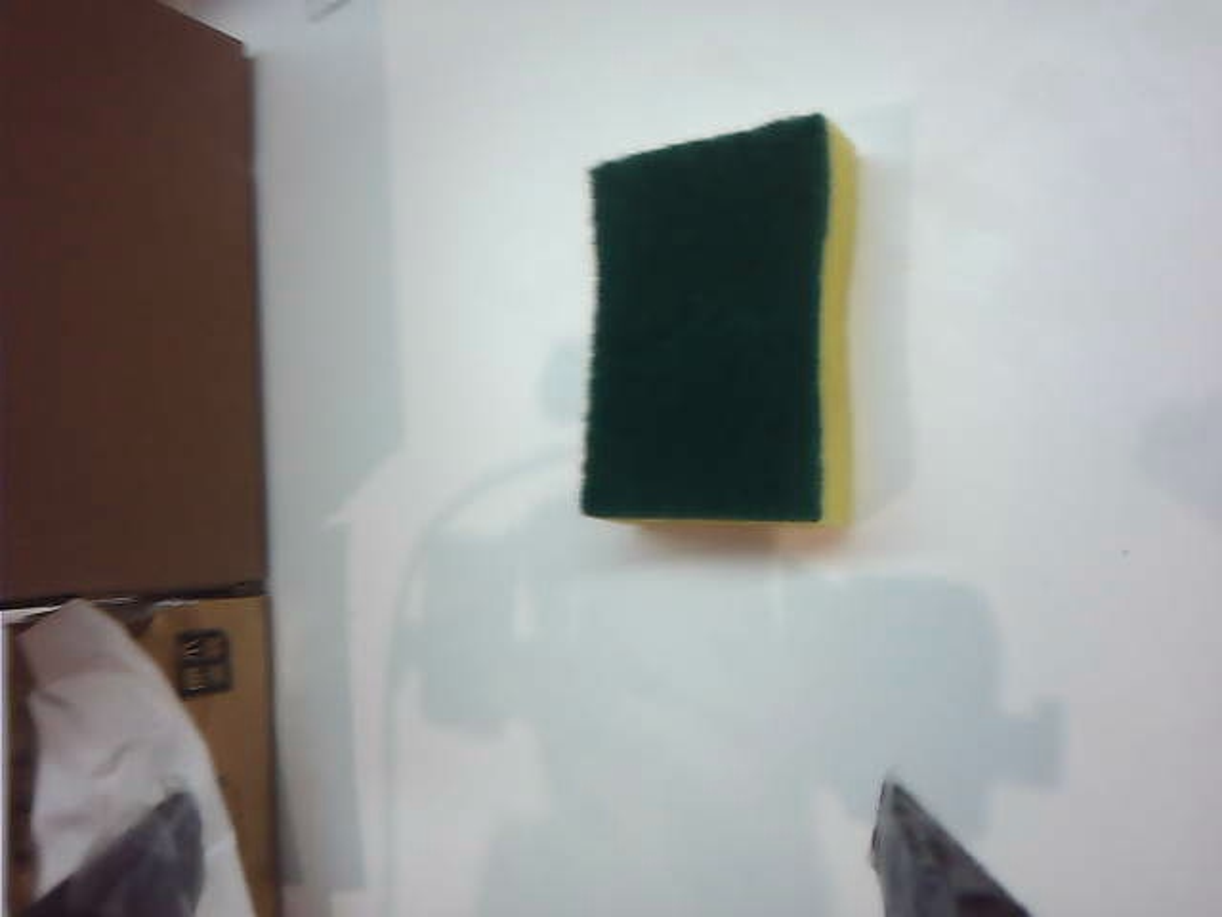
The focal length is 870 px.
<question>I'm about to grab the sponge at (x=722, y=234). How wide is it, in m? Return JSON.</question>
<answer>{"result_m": 0.070}</answer>
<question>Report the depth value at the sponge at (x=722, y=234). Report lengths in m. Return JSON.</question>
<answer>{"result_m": 0.236}</answer>
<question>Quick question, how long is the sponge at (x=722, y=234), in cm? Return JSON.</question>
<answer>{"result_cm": 10.5}</answer>
